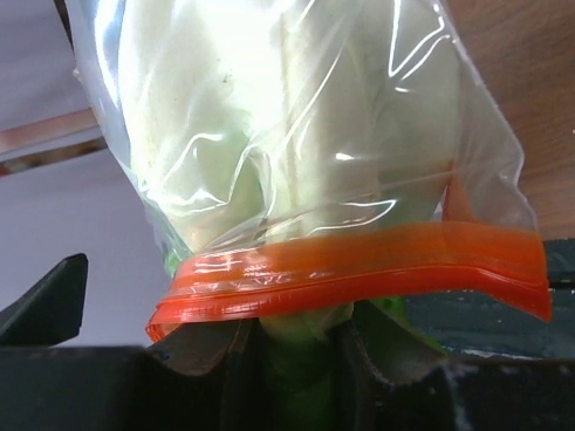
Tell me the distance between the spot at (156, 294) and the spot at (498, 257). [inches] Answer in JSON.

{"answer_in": 28}

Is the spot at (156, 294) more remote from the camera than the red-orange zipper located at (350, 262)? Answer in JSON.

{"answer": true}

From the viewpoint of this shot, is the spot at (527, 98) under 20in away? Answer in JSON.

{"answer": true}

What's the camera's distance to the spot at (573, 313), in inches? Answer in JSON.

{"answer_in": 13}

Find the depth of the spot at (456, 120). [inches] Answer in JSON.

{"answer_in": 4}

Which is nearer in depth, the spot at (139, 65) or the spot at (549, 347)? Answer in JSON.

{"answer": "spot at (139, 65)"}

